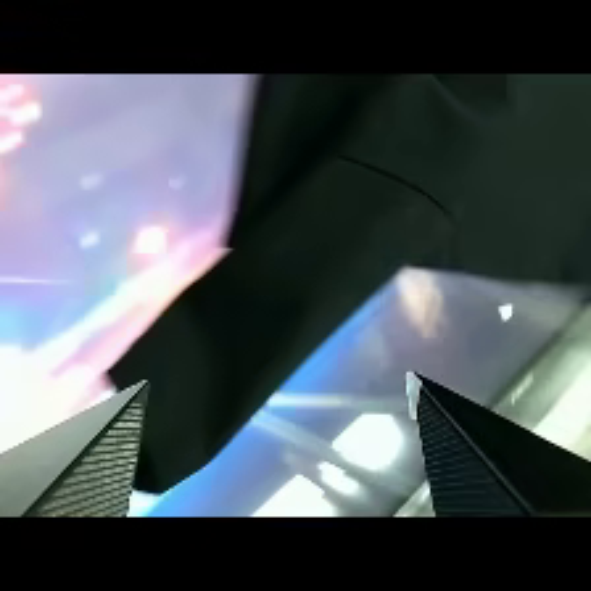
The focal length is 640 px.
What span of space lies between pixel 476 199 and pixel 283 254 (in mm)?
149

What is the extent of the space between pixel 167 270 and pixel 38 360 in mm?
71

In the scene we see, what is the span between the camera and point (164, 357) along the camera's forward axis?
30.6cm

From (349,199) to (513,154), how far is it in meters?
0.134

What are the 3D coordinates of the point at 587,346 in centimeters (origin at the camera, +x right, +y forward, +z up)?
(25.0, 50.9, -3.3)

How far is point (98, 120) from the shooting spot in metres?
0.274

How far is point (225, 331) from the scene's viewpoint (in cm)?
32.1

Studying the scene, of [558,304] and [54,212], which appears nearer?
[54,212]

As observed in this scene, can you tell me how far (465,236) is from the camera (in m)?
0.409

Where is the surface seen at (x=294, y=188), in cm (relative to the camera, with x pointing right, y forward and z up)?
(1.0, 33.1, 6.1)

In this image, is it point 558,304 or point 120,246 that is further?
point 558,304

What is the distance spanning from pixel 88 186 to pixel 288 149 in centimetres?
10.7

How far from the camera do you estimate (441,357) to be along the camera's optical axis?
417mm

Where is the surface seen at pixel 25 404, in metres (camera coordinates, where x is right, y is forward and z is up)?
(-0.108, 0.273, -0.043)

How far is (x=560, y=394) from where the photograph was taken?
488mm

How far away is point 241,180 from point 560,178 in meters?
0.248

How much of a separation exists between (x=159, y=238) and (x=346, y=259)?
10.8 cm

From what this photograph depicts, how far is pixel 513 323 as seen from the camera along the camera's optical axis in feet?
1.494

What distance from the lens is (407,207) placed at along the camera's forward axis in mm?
370

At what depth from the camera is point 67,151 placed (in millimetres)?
269

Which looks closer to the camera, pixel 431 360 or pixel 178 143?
pixel 178 143
